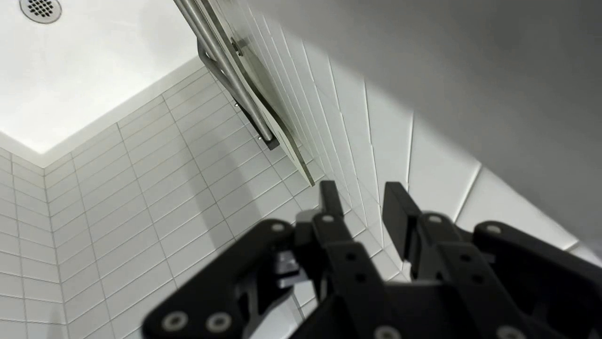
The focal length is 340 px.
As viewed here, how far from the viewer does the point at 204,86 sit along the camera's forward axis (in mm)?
1560

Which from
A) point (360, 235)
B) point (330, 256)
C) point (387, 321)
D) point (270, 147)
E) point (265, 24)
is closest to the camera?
point (387, 321)

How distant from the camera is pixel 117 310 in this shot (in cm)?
111.2

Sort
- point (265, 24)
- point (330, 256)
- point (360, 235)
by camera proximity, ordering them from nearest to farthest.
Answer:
point (330, 256)
point (265, 24)
point (360, 235)

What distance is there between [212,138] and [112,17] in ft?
2.007

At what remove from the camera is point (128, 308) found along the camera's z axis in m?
1.108

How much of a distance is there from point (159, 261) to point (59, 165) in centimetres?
80.0

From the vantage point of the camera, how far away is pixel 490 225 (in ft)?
0.406

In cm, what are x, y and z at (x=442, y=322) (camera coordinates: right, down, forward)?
(3.4, 3.6, 8.2)

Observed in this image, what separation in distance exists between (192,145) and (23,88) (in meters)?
0.702

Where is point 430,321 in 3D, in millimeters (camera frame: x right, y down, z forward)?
(31, 36, 82)

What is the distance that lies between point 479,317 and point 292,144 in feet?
2.489

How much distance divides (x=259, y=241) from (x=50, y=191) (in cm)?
173.9

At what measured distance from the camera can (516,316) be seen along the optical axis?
7.3 centimetres

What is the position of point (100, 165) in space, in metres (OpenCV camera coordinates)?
(-0.862, -0.017, 1.479)

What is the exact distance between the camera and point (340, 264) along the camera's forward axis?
9.4 cm

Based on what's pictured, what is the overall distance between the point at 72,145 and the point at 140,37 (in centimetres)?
59.5

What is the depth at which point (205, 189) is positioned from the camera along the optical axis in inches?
49.55

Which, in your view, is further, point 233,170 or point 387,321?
point 233,170

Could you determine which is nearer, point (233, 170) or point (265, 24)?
point (265, 24)

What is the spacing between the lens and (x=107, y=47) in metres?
1.426

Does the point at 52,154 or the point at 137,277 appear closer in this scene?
the point at 137,277

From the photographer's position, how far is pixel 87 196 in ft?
4.610
